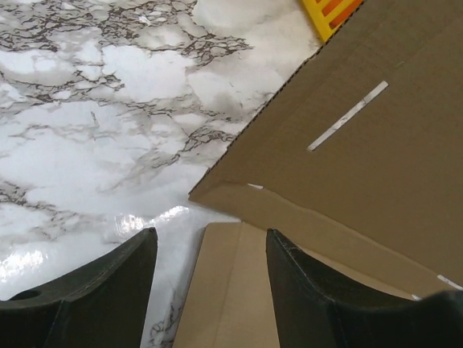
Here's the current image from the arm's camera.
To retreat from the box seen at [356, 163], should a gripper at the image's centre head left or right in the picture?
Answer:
Left.
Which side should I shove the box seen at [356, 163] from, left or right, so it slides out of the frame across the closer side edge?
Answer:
Left.
